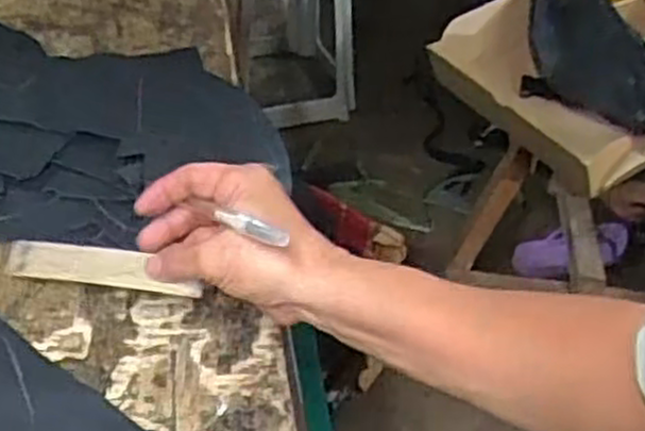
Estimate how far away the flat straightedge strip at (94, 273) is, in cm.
47.9
